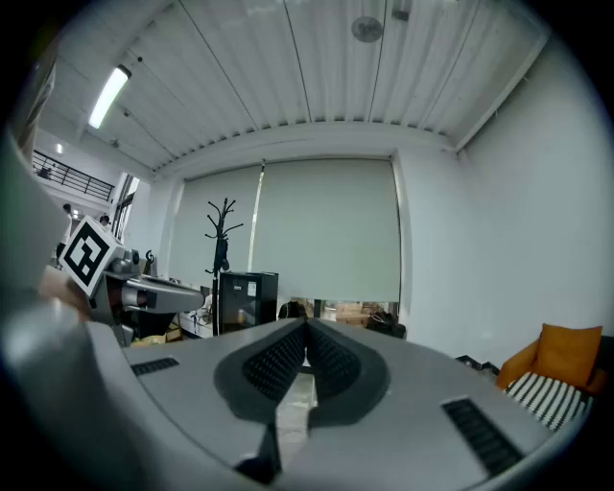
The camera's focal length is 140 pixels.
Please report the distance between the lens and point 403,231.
1462 millimetres
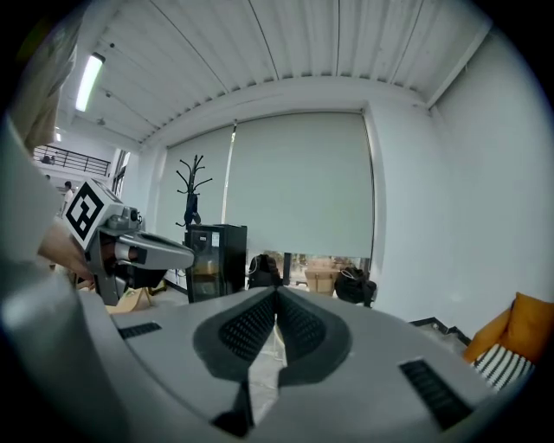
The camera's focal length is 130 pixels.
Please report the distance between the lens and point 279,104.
1407 millimetres
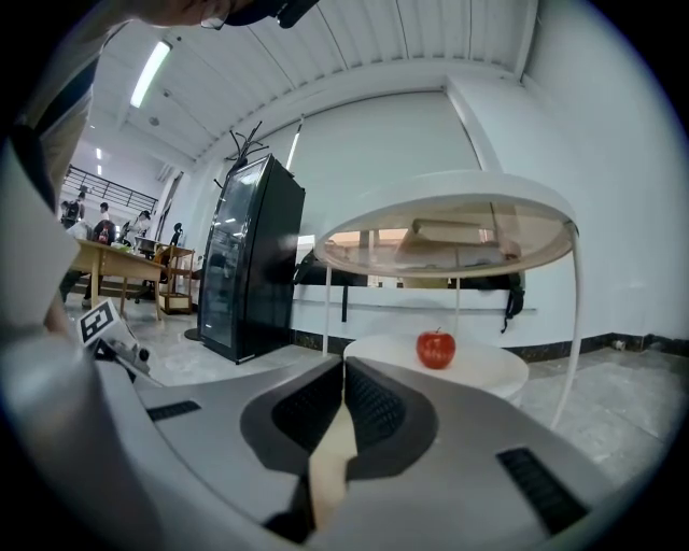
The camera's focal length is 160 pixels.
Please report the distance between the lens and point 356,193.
1203 millimetres
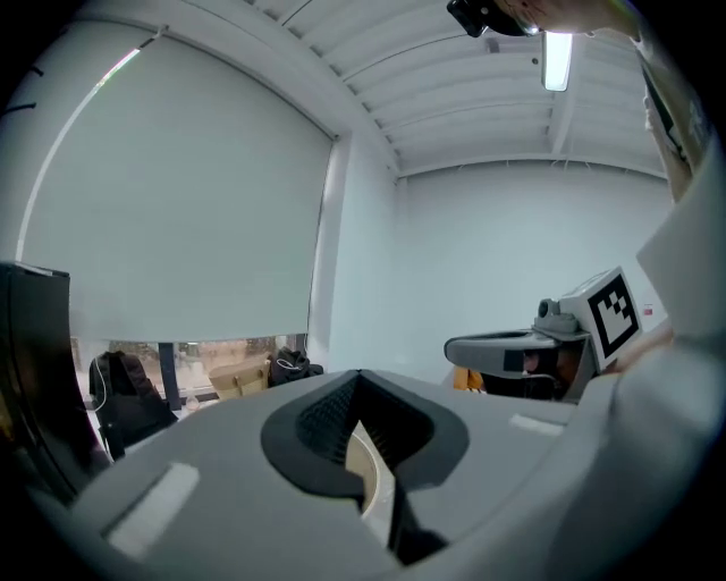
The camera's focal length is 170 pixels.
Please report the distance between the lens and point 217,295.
756 millimetres
